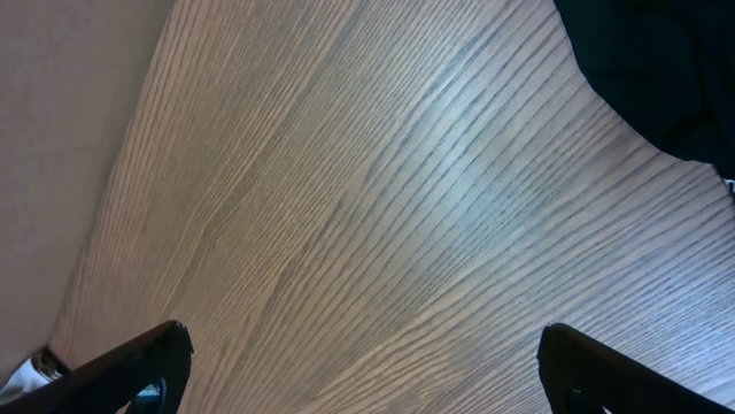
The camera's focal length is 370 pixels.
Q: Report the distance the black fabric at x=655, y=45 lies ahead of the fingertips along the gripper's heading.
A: 165 mm
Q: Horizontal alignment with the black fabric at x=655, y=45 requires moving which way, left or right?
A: right
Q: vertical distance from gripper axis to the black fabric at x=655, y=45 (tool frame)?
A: up: 67 mm
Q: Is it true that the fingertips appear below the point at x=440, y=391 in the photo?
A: no
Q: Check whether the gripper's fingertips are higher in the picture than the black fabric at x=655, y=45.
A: no
